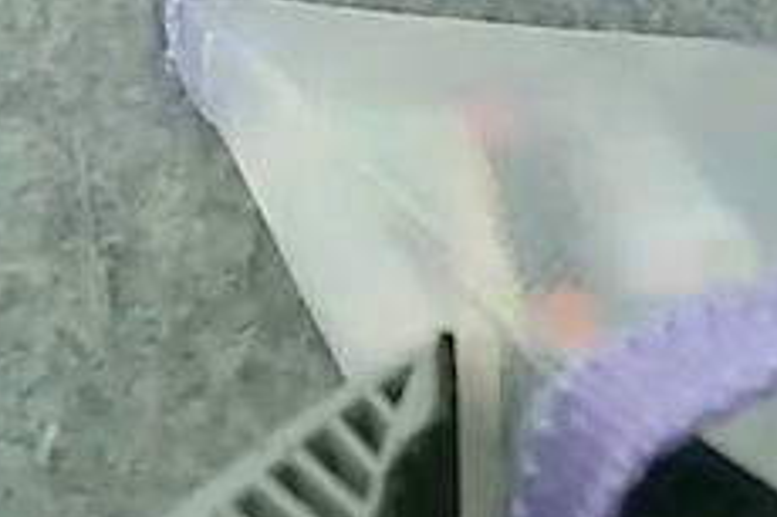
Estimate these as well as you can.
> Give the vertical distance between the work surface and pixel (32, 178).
Around 0.0 cm.
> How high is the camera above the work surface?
Around 29.0 cm.
